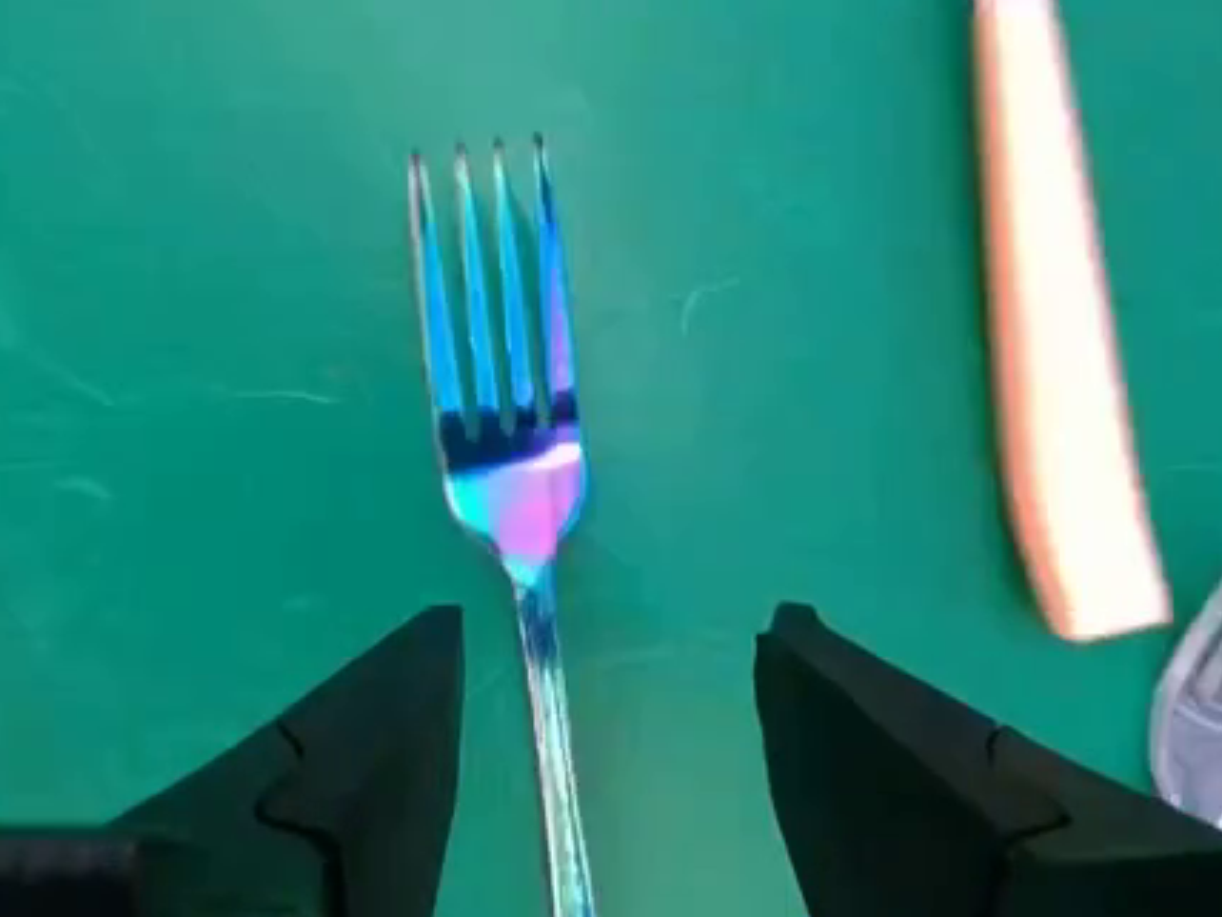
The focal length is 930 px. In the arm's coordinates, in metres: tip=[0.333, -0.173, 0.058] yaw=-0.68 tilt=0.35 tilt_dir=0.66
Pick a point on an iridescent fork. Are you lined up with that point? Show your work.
Iridescent fork: at (515, 487)
Where the gripper would land: (553, 590)
Gap right in the picture ≈ -0.007 m
Gap up in the picture ≈ 0.017 m
Picture right, in the arm's axes = (cos(yaw), sin(yaw)) = (cos(-0.68), sin(-0.68)) = (0.778, -0.629)
Picture up, in the arm's axes = (-sin(yaw), cos(yaw)) = (0.629, 0.778)
Move = gap right × picture right + gap up × picture up = -0.007 × (0.778, -0.629) + 0.017 × (0.629, 0.778) = (0.005, 0.018) m
Target = tip + move = (0.333, -0.173) + (0.005, 0.018) = (0.338, -0.155) m
Length of the move = √(0.005² + 0.018²) = 0.019 m
Lined up (within 0.02 m)? 0.019 < 0.02, so yes
